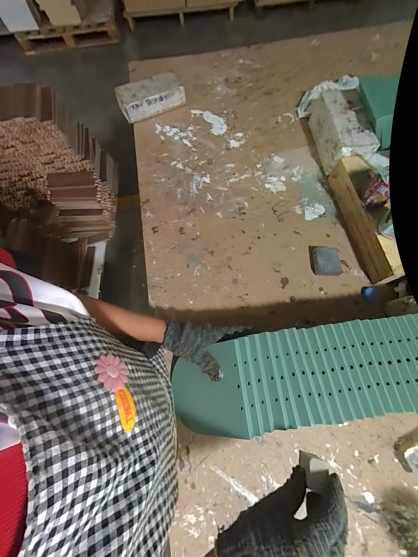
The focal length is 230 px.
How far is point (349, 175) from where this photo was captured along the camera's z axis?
0.59 metres

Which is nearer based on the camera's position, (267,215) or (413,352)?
(413,352)

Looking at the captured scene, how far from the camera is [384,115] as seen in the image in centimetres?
55.4

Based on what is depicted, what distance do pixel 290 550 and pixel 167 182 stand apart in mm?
740

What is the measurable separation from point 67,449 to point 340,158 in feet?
2.54

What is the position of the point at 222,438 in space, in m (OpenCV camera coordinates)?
(0.027, 0.316, 0.448)

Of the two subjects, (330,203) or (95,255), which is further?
(95,255)

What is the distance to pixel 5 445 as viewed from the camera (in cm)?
14.6

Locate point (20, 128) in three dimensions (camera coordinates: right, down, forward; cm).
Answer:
(-92.5, -73.6, 111.6)

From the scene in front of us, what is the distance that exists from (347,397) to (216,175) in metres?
0.62

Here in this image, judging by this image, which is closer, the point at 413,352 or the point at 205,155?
the point at 413,352

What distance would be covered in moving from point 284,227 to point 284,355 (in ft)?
1.21

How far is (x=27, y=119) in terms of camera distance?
3.556 ft

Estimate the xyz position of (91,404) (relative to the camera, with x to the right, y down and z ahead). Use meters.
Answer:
(-0.103, 0.111, 0.200)

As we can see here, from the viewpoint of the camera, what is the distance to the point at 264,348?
0.39m

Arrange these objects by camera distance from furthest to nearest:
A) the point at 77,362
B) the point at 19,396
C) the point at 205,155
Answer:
the point at 205,155 > the point at 77,362 > the point at 19,396

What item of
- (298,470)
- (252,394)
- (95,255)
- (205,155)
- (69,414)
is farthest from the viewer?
(95,255)

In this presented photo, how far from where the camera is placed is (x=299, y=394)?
0.36m

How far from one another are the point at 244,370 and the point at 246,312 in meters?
0.18

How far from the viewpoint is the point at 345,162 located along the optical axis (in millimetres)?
607

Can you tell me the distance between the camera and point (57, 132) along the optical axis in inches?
45.17

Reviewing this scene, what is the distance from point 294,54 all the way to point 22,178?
152.0 cm

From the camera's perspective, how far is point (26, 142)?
1172mm
